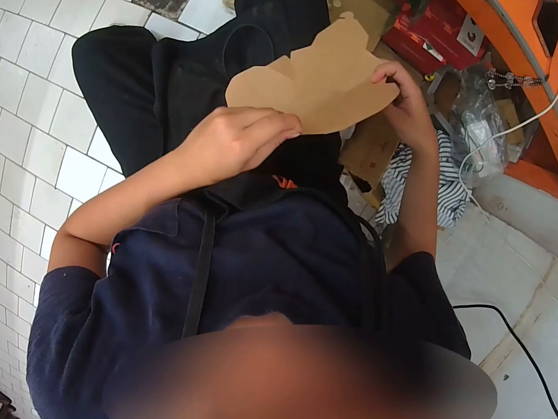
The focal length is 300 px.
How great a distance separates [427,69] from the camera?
728 millimetres

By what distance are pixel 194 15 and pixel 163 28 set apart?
12.1 centimetres

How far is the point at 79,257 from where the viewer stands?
0.915 feet

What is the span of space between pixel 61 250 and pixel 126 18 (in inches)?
36.69

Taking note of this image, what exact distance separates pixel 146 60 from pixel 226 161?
0.397 metres

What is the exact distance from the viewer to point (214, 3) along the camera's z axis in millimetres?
842

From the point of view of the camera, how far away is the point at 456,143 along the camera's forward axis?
2.495 feet

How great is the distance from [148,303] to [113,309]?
31 mm

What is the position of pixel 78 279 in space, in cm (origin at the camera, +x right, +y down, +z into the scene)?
(-18.4, 7.2, 22.7)

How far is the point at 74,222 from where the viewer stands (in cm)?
31.0

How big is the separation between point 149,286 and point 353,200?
1.099 meters

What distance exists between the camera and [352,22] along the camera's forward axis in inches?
13.69

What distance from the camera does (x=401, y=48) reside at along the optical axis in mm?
711

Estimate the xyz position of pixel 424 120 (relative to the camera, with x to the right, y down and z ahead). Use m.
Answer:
(0.183, -0.102, 0.321)

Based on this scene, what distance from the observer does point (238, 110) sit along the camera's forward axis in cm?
25.6

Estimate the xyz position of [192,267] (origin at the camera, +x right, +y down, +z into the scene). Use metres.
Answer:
(-0.069, 0.048, 0.230)

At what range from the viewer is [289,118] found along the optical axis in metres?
0.260
